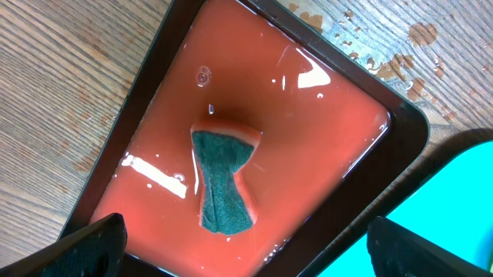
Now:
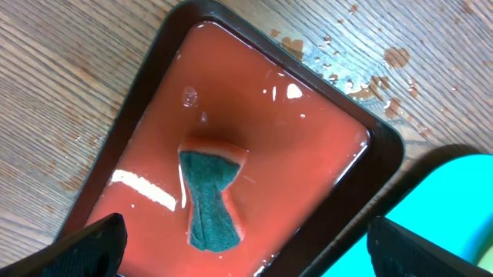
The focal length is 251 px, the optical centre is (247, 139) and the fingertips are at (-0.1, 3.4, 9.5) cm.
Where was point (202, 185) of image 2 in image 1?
[214, 166]
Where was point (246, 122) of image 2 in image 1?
[260, 103]
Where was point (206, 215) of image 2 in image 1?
[219, 197]
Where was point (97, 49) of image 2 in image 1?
[108, 25]
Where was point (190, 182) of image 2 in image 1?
[203, 163]
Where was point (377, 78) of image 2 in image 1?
[400, 56]
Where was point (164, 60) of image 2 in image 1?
[177, 36]
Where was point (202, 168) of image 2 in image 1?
[215, 149]
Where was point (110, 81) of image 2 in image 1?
[121, 59]
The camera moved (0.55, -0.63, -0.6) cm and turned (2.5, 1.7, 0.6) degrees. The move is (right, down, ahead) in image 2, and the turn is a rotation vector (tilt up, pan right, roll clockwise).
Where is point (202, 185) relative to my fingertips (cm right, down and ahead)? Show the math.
In image 1: (214, 166)
Lens distortion: small
With the camera's turn undone = (214, 166) rotated by (-2.5, -1.7, -0.6) degrees = (207, 178)
Shift in y = 178 - 185 = -7 px, too small to triangulate
Depth by eye: about 19.4 cm
Right of the camera = (x - centre x) * depth / focal length = (202 - 247) * 19.4 / 251 = -3.5 cm
Down from the camera = (y - centre y) * depth / focal length = (185 - 139) * 19.4 / 251 = 3.6 cm
From the fingertips = (right, down, depth) - fingertips = (-3.5, 3.6, 19.4) - (-0.1, 3.4, 9.5) = (-3.4, 0.2, 9.9) cm
Between the fingers? no
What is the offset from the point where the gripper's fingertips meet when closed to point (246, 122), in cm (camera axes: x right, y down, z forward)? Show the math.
In image 1: (260, 103)
Lens distortion: small
With the camera's turn undone = (260, 103) rotated by (-2.5, -1.7, -0.6) degrees = (252, 114)
Shift in y = 114 - 122 = -8 px, too small to triangulate
Depth by eye: about 20.4 cm
Right of the camera = (x - centre x) * depth / focal length = (246 - 247) * 20.4 / 251 = -0.1 cm
Down from the camera = (y - centre y) * depth / focal length = (122 - 139) * 20.4 / 251 = -1.4 cm
From the fingertips = (right, down, depth) - fingertips = (-0.1, -1.4, 20.4) - (-0.1, 3.4, 9.5) = (0.0, -4.8, 10.9) cm
Between the fingers? no
